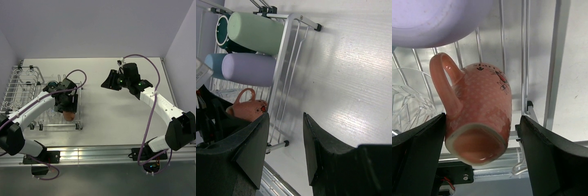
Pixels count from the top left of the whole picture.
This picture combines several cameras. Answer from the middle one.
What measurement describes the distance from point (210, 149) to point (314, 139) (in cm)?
5.0

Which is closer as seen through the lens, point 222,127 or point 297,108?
point 222,127

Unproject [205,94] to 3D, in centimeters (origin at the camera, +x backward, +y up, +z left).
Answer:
(-28.7, 0.7, 16.1)

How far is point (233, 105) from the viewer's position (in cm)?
35.4

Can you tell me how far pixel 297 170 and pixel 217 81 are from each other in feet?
1.583

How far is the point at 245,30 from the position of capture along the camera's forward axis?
0.959 feet

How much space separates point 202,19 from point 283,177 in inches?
22.19

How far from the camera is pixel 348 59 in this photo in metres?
0.315

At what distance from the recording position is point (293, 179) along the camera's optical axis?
42.0 cm

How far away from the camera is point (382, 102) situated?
28.0 centimetres

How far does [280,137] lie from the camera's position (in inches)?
17.54

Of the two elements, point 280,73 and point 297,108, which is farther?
point 297,108

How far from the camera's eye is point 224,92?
408 mm

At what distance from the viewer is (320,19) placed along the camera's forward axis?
353mm

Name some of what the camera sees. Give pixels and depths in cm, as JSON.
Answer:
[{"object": "pale green cup", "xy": [255, 32], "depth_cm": 30.6}, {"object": "rack", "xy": [283, 53], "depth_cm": 30.3}]

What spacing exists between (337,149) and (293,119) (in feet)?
1.135

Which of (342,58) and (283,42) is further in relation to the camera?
(342,58)

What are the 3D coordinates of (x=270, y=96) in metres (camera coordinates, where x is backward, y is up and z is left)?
(-0.324, 0.002, 0.048)
